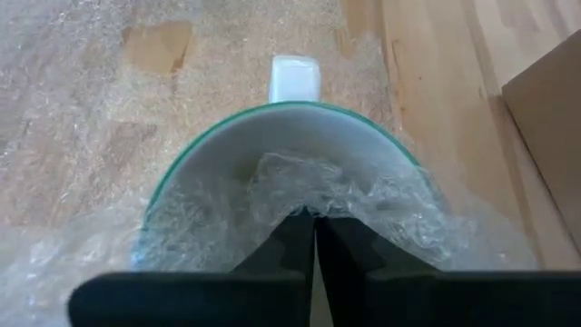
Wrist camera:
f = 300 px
measured depth of the point at (x=321, y=63) (cm) = 24.5
the point at (x=24, y=248) z-depth (cm) = 15.8
range to the point at (x=292, y=217) (cm) = 8.6
the point at (x=548, y=103) → the point at (x=24, y=248) length (cm) = 36.2
the point at (x=188, y=70) to the point at (x=321, y=63) straight line (cm) = 10.6
shallower of the point at (x=397, y=28) and the point at (x=548, y=103) = point at (x=548, y=103)
